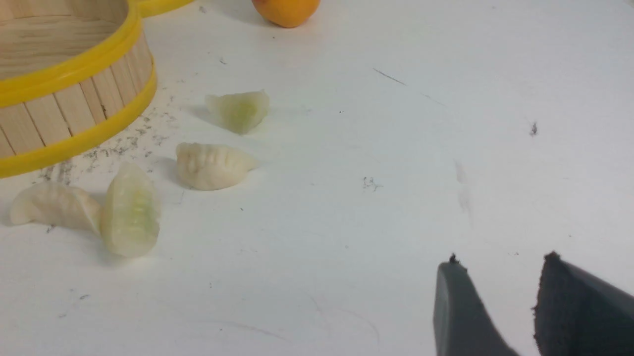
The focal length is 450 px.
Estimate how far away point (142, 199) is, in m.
0.28
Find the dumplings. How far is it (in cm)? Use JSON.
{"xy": [213, 166], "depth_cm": 30.4}
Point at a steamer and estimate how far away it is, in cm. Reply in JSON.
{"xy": [75, 107], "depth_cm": 32.2}
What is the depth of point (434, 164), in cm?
32.8
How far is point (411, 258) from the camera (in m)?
0.27
